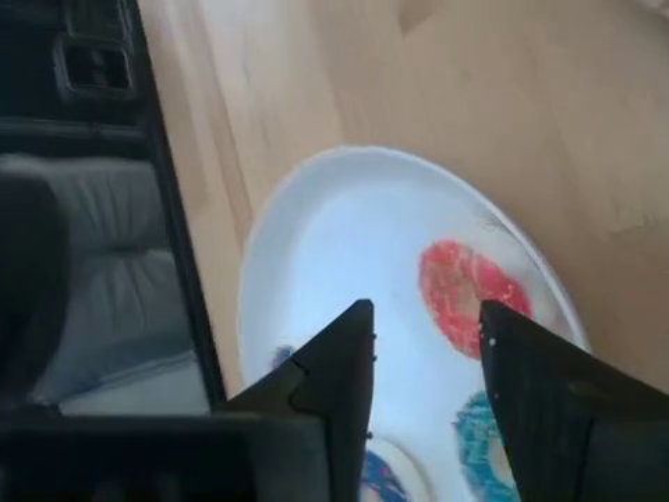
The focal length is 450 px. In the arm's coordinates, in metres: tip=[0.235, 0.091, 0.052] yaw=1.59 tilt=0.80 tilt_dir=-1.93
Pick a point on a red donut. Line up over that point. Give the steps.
Red donut: pixel (462, 296)
Going straight down, the gripper lands at: (530, 295)
Error right in the image ≈ -0.022 m
Error up in the image ≈ -0.003 m
Image right, in the arm's axes = (cos(yaw), sin(yaw)) = (cos(1.59), sin(1.59)) = (-0.019, 1.000)
Image up, in the arm's axes = (-sin(yaw), cos(yaw)) = (-1.000, -0.019)
Move = error right × image right + error up × image up = -0.022 × (-0.019, 1.000) + (-0.003) × (-1.000, -0.019) = (0.003, -0.022) m
Target = tip + move = (0.235, 0.091) + (0.003, -0.022) = (0.238, 0.069) m
Distance to move = √(0.003² + (-0.022)²) = 0.022 m
Lined up before moving (within 0.02 m)? 0.022 ≥ 0.02, so no
